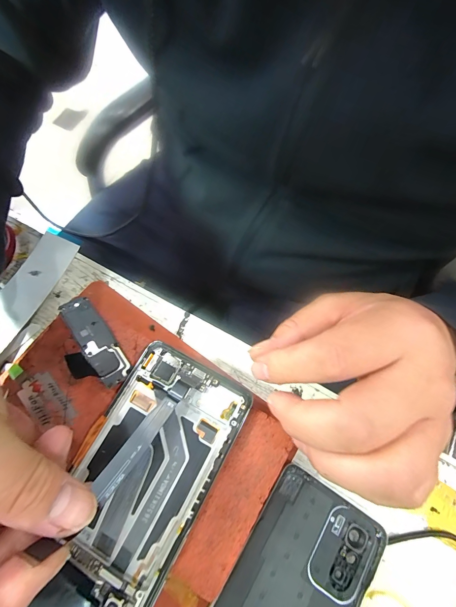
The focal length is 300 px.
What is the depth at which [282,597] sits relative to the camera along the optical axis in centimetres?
17.5

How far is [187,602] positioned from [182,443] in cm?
9.6

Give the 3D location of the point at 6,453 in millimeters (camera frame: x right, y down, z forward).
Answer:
(-83, 56, 114)

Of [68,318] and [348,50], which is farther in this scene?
[68,318]

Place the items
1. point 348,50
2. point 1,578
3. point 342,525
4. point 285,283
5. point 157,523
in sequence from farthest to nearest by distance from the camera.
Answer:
point 285,283 → point 342,525 → point 157,523 → point 348,50 → point 1,578

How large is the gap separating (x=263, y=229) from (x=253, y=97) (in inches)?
4.97

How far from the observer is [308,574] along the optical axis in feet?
0.589

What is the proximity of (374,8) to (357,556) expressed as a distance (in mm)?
290

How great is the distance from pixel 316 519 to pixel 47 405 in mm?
183

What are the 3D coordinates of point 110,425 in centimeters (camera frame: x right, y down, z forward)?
(-7.1, 7.3, 18.2)

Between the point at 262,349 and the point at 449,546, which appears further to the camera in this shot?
the point at 449,546

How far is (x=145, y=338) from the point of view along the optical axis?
0.677 feet

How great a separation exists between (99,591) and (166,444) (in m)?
0.074

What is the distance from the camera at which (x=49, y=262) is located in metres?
0.260

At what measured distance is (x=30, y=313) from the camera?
24.4 cm

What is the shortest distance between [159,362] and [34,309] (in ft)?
0.420

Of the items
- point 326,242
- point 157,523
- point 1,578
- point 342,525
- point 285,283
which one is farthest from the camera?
point 285,283

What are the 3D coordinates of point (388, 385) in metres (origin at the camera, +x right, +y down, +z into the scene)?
(0.070, 0.036, 0.133)

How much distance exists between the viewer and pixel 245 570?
17.8cm

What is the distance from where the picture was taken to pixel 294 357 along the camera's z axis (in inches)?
5.89

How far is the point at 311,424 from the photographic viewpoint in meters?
0.135

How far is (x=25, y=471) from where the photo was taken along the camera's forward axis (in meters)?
0.118

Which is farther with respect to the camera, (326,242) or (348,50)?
(326,242)
